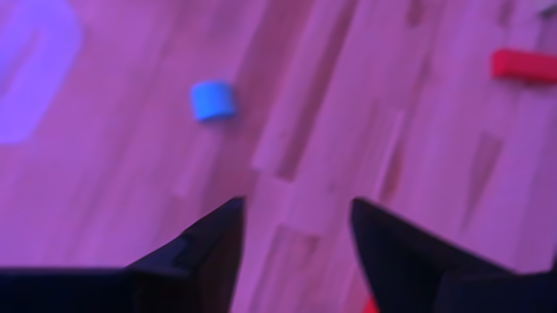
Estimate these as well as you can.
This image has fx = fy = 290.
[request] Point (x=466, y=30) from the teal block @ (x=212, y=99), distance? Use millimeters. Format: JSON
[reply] {"estimate_mm": 299}
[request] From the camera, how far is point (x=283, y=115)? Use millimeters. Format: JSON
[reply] {"estimate_mm": 286}
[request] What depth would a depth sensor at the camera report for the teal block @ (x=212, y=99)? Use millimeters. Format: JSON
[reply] {"estimate_mm": 258}
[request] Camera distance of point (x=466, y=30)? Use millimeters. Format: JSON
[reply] {"estimate_mm": 335}
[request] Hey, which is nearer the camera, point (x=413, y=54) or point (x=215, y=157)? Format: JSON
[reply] {"estimate": "point (x=215, y=157)"}
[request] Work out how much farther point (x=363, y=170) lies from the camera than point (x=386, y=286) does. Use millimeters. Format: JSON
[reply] {"estimate_mm": 216}
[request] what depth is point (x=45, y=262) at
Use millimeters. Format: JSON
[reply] {"estimate_mm": 235}
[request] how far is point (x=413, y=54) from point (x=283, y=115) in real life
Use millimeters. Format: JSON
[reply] {"estimate_mm": 162}
